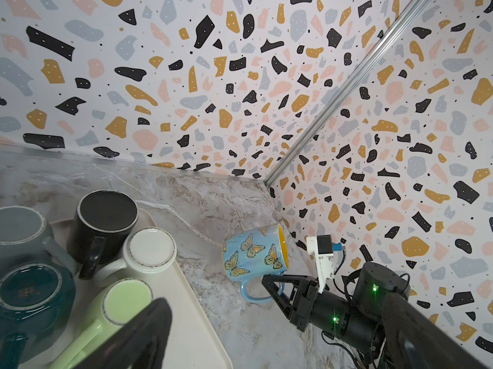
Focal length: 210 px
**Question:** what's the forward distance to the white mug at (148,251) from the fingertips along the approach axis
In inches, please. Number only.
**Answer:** 8.0

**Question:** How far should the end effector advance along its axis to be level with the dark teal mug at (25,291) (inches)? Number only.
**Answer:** 3.4

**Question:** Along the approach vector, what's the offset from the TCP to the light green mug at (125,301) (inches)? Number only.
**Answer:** 4.7

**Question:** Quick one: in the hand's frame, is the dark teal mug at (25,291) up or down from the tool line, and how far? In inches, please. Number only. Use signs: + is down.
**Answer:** 3.9

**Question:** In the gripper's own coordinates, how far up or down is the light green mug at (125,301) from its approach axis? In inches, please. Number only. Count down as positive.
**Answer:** 6.2

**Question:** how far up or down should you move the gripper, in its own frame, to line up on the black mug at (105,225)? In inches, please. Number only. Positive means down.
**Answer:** 4.1

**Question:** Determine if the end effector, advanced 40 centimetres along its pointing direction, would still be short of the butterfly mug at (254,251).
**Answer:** No

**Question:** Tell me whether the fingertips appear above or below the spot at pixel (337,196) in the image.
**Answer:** Below

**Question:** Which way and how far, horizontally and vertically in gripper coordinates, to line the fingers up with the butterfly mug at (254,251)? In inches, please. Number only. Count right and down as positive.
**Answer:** -1.7, 7.2

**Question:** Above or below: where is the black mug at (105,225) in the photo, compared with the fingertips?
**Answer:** Above

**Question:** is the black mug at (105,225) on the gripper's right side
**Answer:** No

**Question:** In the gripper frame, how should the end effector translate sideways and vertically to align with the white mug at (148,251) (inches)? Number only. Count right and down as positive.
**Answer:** -8.3, 6.2

